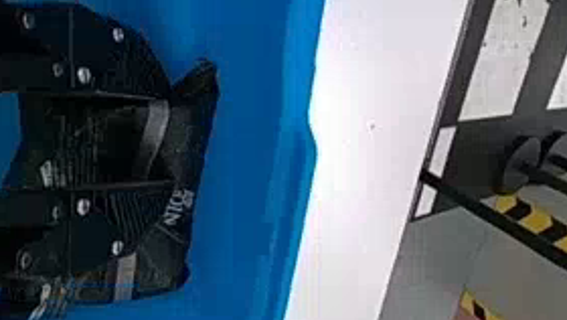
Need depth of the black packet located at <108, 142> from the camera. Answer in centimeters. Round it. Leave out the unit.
19

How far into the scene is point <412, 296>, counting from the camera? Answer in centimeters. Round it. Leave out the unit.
216

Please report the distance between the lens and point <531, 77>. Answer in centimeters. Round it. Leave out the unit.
188

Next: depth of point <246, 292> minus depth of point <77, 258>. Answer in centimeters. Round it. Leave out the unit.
4

